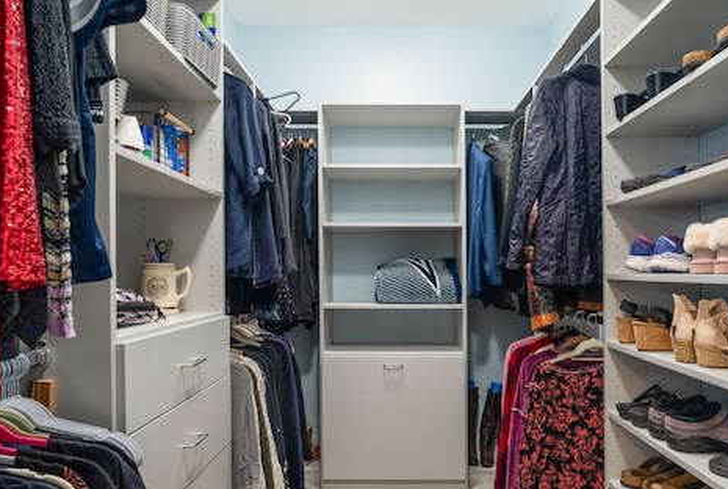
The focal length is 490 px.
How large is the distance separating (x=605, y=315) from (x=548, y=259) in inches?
10.3

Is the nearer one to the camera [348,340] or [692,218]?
[692,218]

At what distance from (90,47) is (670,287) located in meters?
1.74

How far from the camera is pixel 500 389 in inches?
105

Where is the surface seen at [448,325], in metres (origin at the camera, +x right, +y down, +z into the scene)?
(0.50, 0.48, 2.82)

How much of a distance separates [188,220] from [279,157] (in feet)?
1.86

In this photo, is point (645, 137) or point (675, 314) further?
point (645, 137)

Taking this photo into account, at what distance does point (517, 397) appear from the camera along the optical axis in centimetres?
184

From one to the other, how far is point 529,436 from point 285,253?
1.13 metres

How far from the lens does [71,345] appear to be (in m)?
0.98

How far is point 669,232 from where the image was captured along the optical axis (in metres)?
1.55

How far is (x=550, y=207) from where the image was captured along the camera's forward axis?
164 centimetres

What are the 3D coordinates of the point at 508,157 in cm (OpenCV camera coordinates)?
(70, -42, 234)

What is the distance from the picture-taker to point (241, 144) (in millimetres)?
1738

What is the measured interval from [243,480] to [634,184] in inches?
61.4

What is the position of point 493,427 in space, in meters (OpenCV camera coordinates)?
(0.73, 1.02, 2.64)

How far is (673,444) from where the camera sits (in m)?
1.20

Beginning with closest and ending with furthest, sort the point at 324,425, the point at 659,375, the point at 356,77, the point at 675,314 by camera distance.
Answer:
1. the point at 675,314
2. the point at 659,375
3. the point at 324,425
4. the point at 356,77

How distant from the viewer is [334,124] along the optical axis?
113 inches

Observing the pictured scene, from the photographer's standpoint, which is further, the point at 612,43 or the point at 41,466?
the point at 612,43

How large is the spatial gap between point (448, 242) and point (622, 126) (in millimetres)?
1447

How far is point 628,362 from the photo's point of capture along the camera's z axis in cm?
154

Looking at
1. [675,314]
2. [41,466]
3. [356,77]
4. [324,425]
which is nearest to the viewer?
[41,466]
